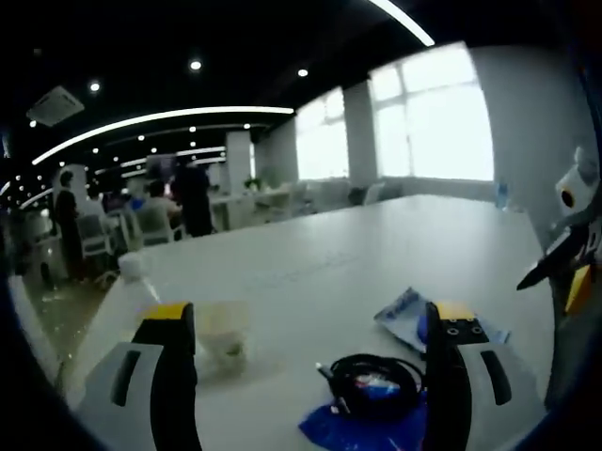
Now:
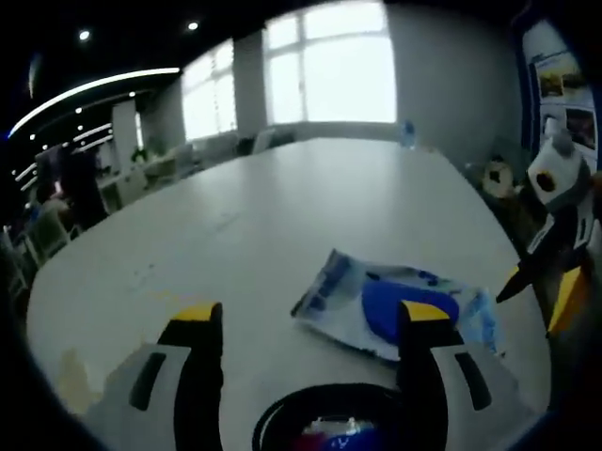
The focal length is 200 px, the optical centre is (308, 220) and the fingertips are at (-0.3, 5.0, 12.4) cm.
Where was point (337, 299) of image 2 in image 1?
[404, 315]
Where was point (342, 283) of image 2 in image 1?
[410, 307]
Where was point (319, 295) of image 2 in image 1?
[393, 312]
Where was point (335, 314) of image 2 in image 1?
[401, 323]
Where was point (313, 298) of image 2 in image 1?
[389, 312]
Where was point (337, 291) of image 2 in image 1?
[405, 311]
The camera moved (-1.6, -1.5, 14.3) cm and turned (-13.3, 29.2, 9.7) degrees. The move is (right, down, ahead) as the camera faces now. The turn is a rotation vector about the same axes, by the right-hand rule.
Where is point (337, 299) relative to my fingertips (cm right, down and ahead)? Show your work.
In image 1: (404, 315)
Lens distortion: too large to triangulate
Depth by eye ≈ 19.5 cm
Right of the camera ≈ 2.9 cm
Down from the camera ≈ 8.2 cm
Offset = (right, down, depth) - fingertips = (2.9, 8.2, 19.5) - (-0.3, 5.0, 12.4) = (3.2, 3.2, 7.1) cm
Between the fingers? no
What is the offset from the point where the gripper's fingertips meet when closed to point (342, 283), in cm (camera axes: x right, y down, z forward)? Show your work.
In image 1: (410, 307)
Lens distortion: too large to triangulate
Depth by eye ≈ 20.9 cm
Right of the camera ≈ 3.7 cm
Down from the camera ≈ 6.9 cm
Offset = (right, down, depth) - fingertips = (3.7, 6.9, 20.9) - (-0.3, 5.0, 12.4) = (4.0, 1.9, 8.5) cm
Between the fingers? no
